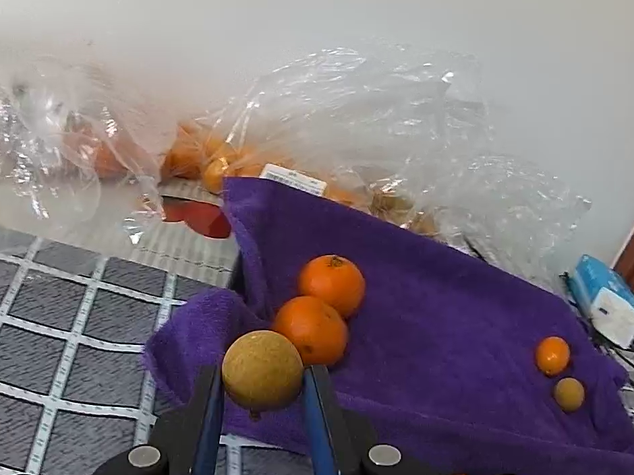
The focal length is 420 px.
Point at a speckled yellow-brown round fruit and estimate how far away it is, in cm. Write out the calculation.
Pixel: (262, 364)
Opposite edges: (254, 332), (270, 409)
Apparent span = sqrt((270 - 254)**2 + (409 - 332)**2) = 79 px
Real span ~ 2.3 cm
Distance = focal length * real span / apparent span = 420 * 2.3 / 79 = 12.2 cm
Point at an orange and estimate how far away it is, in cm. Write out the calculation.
Pixel: (315, 328)
Opposite edges: (288, 300), (339, 359)
Apparent span = sqrt((339 - 288)**2 + (359 - 300)**2) = 78 px
Real span ~ 4.1 cm
Distance = focal length * real span / apparent span = 420 * 4.1 / 78 = 22.1 cm
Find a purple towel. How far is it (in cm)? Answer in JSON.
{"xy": [446, 331], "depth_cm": 28.9}
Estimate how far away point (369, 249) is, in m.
0.333
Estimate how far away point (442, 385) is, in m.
0.239
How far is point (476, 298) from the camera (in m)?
0.340
